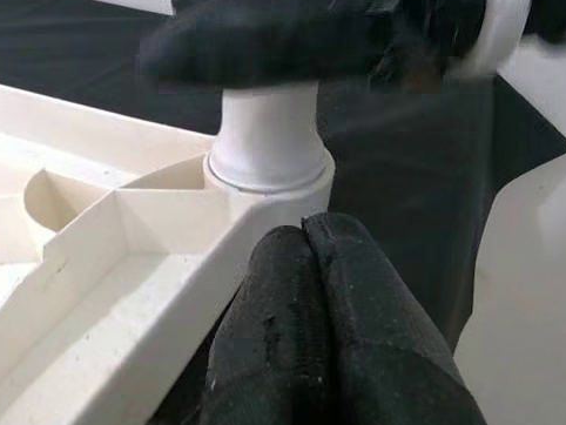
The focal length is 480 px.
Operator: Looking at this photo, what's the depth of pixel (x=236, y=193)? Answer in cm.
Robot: 21.9
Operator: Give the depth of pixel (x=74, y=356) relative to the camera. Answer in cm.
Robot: 18.1
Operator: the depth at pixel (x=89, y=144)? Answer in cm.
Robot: 28.2
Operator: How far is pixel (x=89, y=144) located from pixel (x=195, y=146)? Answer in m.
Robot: 0.069
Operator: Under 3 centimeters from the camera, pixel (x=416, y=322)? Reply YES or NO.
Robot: NO.
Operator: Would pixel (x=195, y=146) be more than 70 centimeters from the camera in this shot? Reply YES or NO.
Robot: NO.
